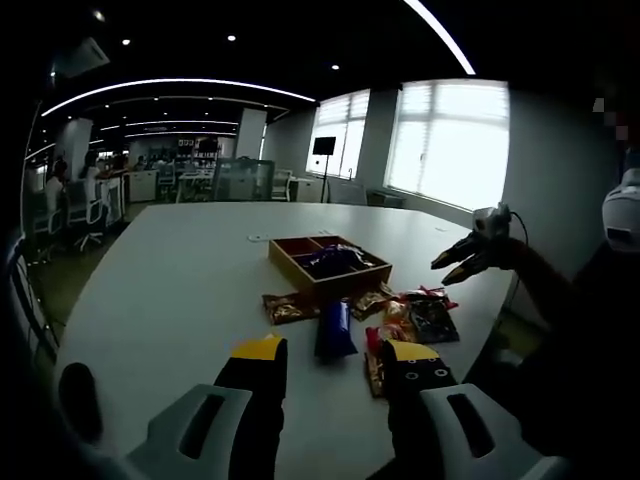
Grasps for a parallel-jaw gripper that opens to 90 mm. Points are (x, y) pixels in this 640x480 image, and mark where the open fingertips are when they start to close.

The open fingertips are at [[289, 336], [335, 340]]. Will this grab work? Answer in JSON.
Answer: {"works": false, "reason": "finger_hits_object"}

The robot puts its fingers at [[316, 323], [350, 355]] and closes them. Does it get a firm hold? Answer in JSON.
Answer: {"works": false, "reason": "slips"}

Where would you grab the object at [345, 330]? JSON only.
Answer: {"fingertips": [[308, 332], [354, 335]]}

